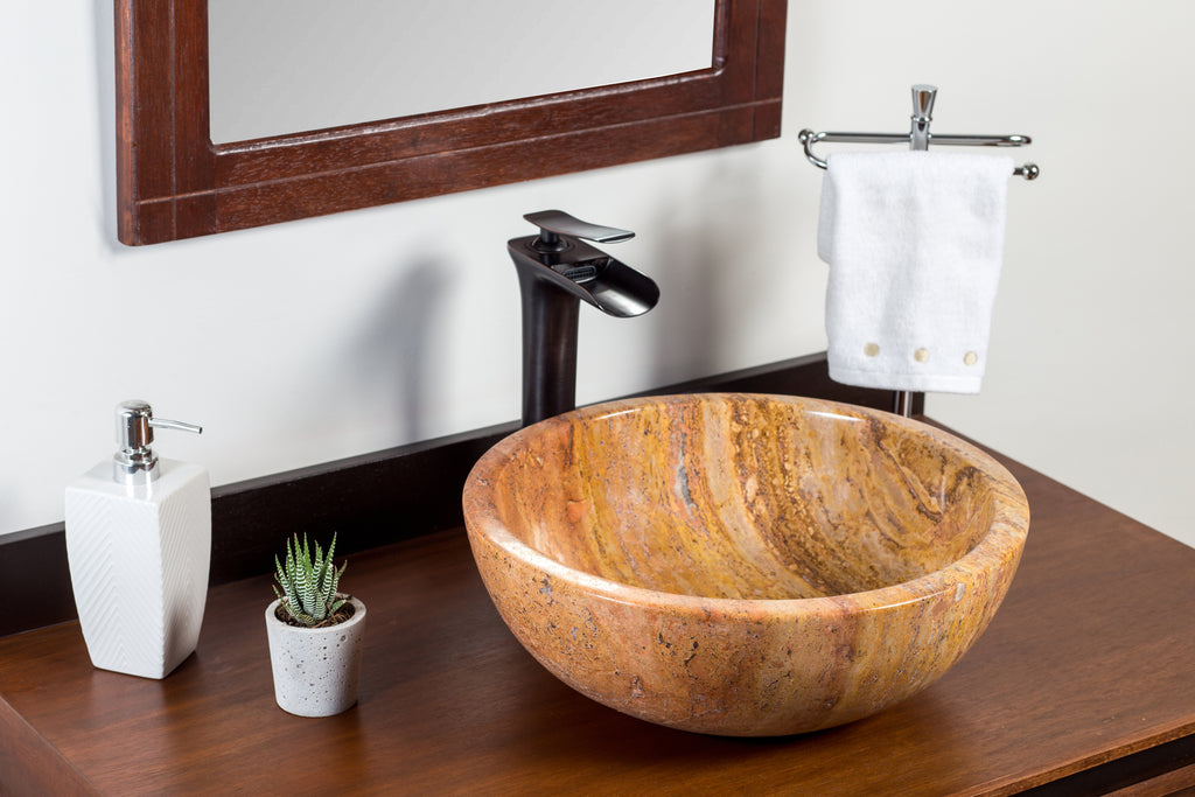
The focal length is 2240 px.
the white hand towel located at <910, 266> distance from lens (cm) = 193.1
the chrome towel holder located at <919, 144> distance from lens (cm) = 194.9
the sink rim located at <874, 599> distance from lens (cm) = 151.0
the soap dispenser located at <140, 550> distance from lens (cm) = 162.5
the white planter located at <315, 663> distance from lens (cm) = 160.4
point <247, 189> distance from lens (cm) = 172.5
